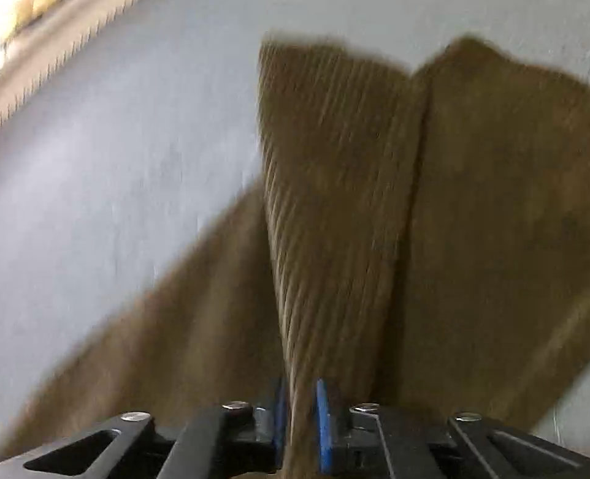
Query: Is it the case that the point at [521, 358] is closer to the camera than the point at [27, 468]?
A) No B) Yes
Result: A
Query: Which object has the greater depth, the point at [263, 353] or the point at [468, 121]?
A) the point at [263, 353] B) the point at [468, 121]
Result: B
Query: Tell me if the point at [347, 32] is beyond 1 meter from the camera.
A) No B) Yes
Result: A
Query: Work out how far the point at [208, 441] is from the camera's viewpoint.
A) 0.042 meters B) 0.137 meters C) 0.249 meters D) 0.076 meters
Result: D
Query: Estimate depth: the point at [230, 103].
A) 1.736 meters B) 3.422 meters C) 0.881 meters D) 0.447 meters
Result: D
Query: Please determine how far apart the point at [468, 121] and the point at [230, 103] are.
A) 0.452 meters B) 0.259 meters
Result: B
